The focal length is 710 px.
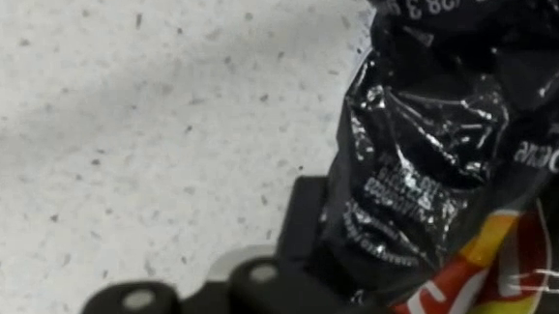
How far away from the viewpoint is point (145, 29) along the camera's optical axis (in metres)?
0.197

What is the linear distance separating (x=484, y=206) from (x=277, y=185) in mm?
67

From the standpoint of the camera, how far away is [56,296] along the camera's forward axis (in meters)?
0.227

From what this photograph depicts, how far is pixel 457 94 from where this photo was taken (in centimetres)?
18.0

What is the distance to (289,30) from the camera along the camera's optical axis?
196 mm

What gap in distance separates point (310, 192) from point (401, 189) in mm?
45

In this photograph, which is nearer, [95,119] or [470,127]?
[470,127]

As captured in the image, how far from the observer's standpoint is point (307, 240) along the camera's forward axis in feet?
0.433

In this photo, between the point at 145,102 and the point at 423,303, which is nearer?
the point at 423,303

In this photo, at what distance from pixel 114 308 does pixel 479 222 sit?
9.1cm

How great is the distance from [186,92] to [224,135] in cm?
1.6

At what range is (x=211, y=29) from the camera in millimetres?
196

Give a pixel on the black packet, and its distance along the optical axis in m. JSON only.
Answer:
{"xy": [506, 33], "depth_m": 0.163}

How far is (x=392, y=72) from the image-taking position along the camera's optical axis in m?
0.186

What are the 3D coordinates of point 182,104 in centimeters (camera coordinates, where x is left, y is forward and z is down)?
(2.7, 20.4, -1.5)

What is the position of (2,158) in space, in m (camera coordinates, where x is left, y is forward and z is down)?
(0.076, 0.211, 0.000)

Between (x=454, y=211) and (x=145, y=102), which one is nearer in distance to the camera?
(x=454, y=211)

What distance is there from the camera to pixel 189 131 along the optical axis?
20.7 centimetres
